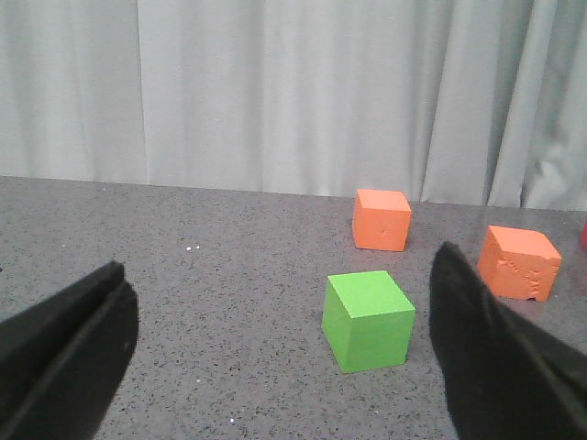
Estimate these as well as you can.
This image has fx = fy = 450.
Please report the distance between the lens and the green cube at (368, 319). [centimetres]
37.4
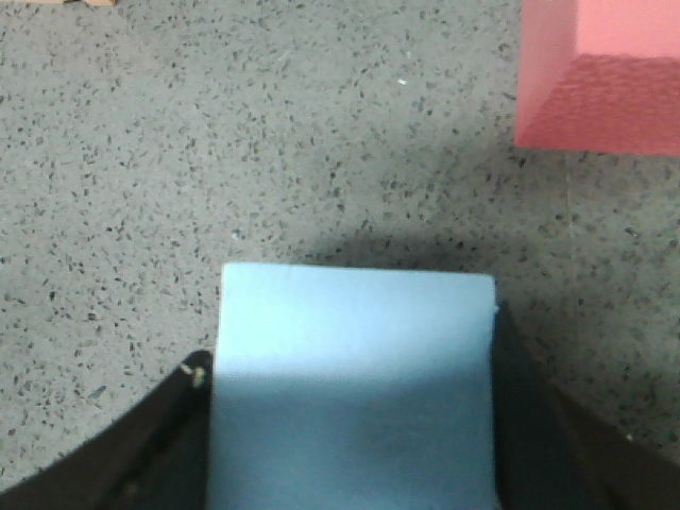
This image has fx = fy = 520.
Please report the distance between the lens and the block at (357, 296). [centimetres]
10.9
